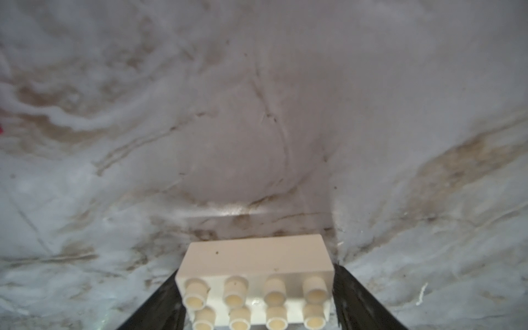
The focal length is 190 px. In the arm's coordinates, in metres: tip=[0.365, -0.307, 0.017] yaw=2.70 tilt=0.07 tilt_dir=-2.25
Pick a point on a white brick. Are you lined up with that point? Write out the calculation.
White brick: at (256, 256)
Going straight down, the gripper lands at: (261, 276)
Offset right in the image ≈ -0.002 m
Offset up in the image ≈ 0.021 m
Image right, in the arm's axes = (cos(yaw), sin(yaw)) = (cos(2.70), sin(2.70)) = (-0.904, 0.427)
Image up, in the arm's axes = (-sin(yaw), cos(yaw)) = (-0.427, -0.904)
Move = offset right · image right + offset up · image up = -0.002 · (-0.904, 0.427) + 0.021 · (-0.427, -0.904) = (-0.007, -0.020) m
Goal = tip + move = (0.365, -0.307) + (-0.007, -0.020) = (0.358, -0.327) m
Distance to move = √((-0.007)² + (-0.020)²) = 0.021 m
Lined up (within 0.02 m)? 0.021 ≥ 0.02, so no
